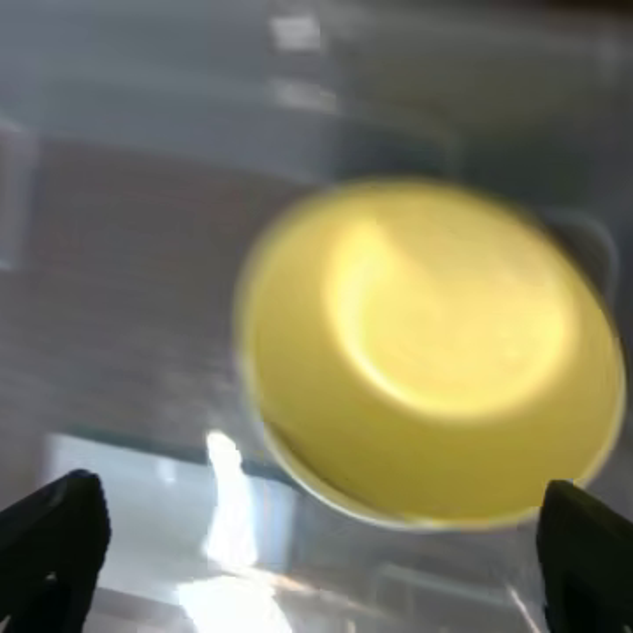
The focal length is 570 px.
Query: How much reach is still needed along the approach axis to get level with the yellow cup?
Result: Roughly 9.7cm
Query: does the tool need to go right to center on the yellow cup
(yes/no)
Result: Yes
